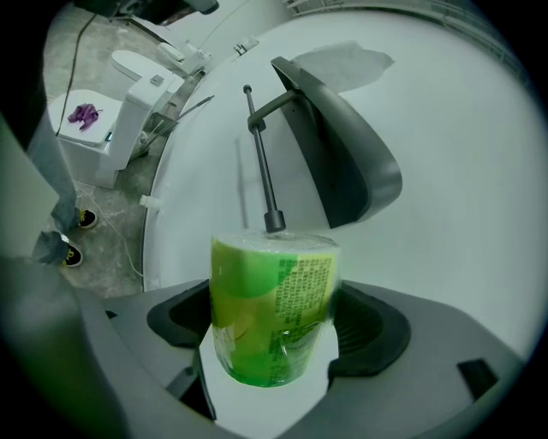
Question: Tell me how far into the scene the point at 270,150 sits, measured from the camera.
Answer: 0.225 metres

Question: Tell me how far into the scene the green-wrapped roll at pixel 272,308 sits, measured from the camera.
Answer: 0.049 metres

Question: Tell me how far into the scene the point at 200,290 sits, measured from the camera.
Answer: 0.063 metres

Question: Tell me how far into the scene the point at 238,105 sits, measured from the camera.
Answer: 0.346 metres

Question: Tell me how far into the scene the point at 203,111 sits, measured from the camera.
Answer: 0.545 metres

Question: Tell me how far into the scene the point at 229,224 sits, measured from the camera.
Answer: 0.236 metres

